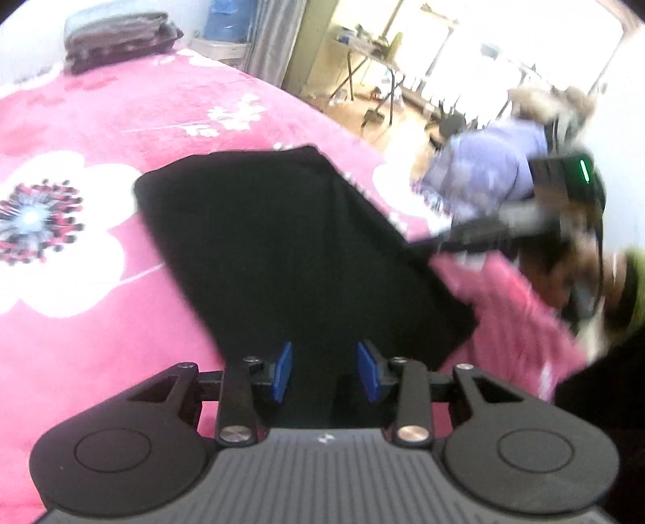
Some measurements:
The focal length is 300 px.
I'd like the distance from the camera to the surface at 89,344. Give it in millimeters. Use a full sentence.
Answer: The depth of the surface at 89,344 is 155 millimeters.
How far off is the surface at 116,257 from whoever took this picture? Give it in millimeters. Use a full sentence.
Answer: The surface at 116,257 sits 199 millimeters from the camera.
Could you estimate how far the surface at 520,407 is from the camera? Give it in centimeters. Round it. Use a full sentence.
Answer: In this image, the depth of the surface at 520,407 is roughly 6 centimeters.
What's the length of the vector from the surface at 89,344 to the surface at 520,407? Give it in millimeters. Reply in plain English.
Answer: Straight-line distance, the surface at 89,344 to the surface at 520,407: 229 millimeters.
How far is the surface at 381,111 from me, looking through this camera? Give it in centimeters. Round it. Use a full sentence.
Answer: Along the camera's viewing axis, the surface at 381,111 is 214 centimeters out.
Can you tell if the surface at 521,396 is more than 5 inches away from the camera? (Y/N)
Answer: N
